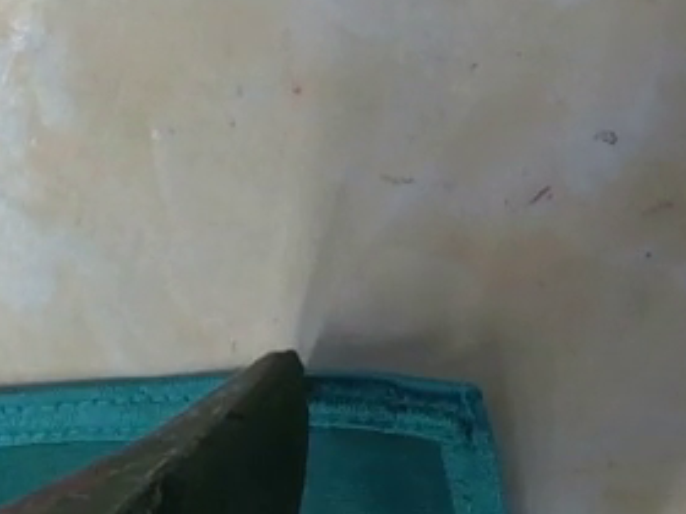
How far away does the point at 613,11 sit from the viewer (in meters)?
0.135

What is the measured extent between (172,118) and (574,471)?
2.98 inches

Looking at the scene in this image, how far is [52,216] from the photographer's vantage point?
0.160 m

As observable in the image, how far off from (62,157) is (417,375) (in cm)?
5.8

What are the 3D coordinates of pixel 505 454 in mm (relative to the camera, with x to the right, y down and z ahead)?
(24, 29, 154)

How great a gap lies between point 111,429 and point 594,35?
3.57 inches

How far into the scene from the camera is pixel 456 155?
144 mm

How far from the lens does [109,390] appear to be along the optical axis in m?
0.164

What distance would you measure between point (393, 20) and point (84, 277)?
5.8cm

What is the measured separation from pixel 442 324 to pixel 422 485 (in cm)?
2.4

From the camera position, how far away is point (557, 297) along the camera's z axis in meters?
0.146

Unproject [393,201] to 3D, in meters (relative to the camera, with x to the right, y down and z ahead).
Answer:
(0.008, -0.008, 0.148)

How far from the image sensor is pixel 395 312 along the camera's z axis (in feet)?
0.499

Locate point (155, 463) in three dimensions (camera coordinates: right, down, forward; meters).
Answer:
(-0.017, 0.019, 0.104)

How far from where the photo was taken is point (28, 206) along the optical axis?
16.0cm

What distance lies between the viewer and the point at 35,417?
16.7 cm

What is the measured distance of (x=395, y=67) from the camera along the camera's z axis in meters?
0.143

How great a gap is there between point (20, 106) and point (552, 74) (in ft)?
0.242
